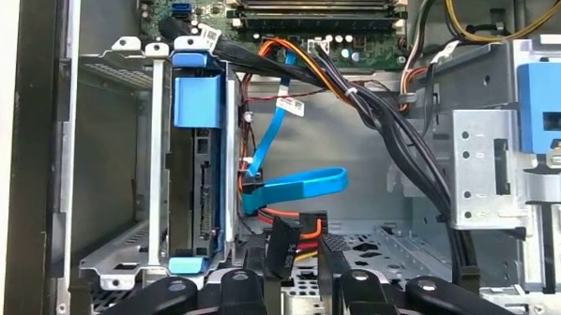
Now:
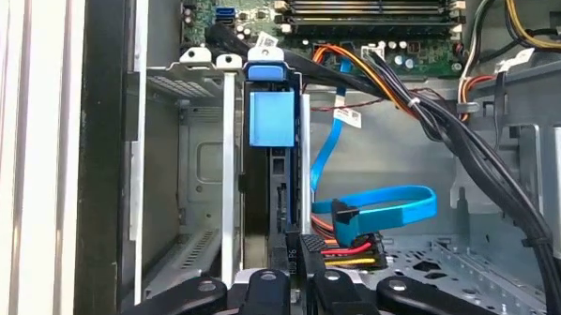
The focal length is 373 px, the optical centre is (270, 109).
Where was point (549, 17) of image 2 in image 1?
[490, 14]
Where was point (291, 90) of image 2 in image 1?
[216, 76]
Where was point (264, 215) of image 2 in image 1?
[188, 191]
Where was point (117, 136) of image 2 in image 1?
[49, 116]
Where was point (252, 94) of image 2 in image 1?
[177, 79]
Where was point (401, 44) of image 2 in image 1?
[348, 38]
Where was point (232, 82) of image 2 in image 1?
[160, 68]
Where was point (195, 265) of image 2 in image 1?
[137, 242]
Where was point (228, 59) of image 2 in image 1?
[156, 47]
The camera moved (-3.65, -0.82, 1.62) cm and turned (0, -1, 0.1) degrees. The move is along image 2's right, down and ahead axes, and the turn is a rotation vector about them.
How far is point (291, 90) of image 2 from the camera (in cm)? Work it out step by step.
In image 1: (216, 76)
Lens distortion: small
Without the rotation = (216, 76) rotated by (0, 1, -0.1) degrees = (223, 76)
Disparity in x = 223 − 291 = -68 px
Pixels from centre = 223 − 270 = -47 px
Depth = (focal length × move right − pixels from centre × move ahead) / disparity = (373 × (-3.65) − (-47) × 1.62) / (-68) = (-1361.45 − (-76.14)) / (-68) = -1285.31 / (-68) = 18.9 cm
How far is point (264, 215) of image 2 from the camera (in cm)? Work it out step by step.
In image 1: (188, 191)
Lens distortion: small
Without the rotation = (188, 191) rotated by (0, 1, -0.1) degrees = (195, 191)
Disparity in x = 195 − 264 = -69 px
Pixels from centre = 195 − 270 = -75 px
Depth = (focal length × move right − pixels from centre × move ahead) / disparity = (373 × (-3.65) − (-75) × 1.62) / (-69) = (-1361.45 − (-121.5)) / (-69) = -1239.95 / (-69) = 18.0 cm
